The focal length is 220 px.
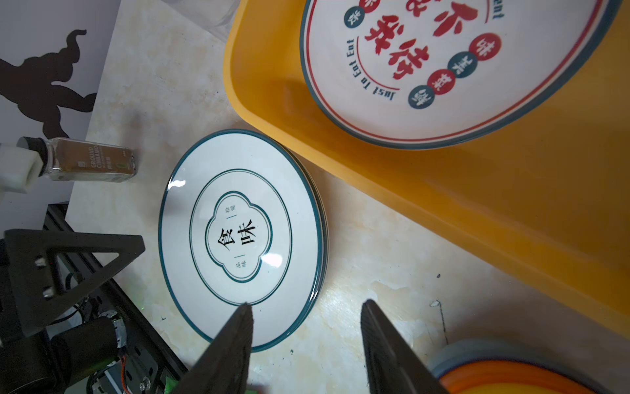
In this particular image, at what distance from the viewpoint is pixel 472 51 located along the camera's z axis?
159 millimetres

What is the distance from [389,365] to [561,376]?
124 millimetres

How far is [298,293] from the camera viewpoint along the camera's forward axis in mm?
193

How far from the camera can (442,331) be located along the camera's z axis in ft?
0.567

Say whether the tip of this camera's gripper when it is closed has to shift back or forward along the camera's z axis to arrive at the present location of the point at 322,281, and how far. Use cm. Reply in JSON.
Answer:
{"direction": "forward", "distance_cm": 9.1}

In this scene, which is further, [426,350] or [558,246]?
[426,350]

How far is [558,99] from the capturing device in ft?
0.482

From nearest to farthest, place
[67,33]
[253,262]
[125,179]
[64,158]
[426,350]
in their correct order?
[426,350] → [253,262] → [64,158] → [125,179] → [67,33]

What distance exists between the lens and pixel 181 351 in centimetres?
28.8

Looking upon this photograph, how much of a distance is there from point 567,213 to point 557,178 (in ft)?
0.071

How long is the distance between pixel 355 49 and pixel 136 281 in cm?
41.2

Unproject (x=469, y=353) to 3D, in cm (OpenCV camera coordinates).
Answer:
(10.1, 9.7, 13.7)

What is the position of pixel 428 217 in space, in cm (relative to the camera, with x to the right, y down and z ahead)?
(6.3, 1.5, 11.5)

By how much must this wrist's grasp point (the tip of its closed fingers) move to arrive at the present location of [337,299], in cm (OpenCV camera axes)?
(3.0, 4.8, 11.4)

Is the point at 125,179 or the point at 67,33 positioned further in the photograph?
the point at 67,33

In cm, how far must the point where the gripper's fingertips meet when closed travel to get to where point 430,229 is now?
7.5

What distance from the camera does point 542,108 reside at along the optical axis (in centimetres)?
15.0

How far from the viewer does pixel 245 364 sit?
8.4 centimetres

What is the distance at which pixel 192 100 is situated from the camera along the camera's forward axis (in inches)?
11.57

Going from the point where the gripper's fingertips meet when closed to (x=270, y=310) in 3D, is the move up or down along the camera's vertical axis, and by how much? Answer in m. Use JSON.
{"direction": "down", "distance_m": 0.059}

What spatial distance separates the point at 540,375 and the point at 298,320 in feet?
0.482

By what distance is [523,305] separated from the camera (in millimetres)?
154

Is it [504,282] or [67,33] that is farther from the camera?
[67,33]

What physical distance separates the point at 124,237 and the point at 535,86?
325mm

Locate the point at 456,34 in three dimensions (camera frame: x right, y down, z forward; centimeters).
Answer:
(11.1, -10.7, 16.4)

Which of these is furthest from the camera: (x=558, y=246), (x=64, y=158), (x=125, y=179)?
(x=125, y=179)

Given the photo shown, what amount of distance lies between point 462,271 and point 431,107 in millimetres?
120
